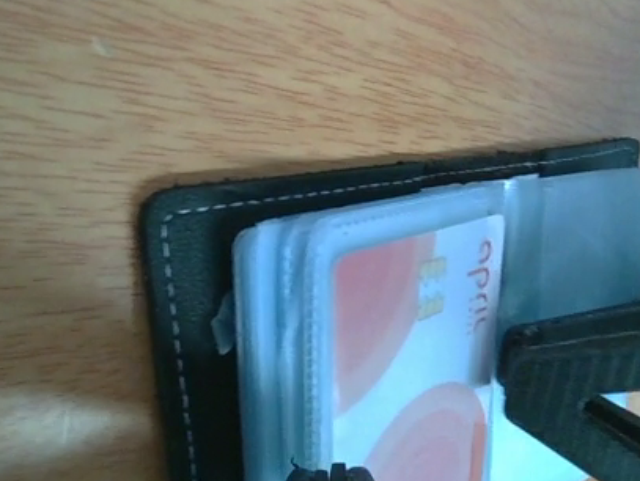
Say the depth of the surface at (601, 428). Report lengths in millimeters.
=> Somewhere near 124 millimeters.
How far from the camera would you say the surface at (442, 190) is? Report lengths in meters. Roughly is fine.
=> Approximately 0.12 meters.
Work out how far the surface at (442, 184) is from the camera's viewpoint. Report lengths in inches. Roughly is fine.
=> The depth is 5 inches.
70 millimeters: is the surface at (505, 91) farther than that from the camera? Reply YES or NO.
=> YES
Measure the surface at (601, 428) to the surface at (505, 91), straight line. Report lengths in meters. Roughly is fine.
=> It comes to 0.08 meters.
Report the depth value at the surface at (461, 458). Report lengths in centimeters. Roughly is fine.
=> Around 13 centimeters.
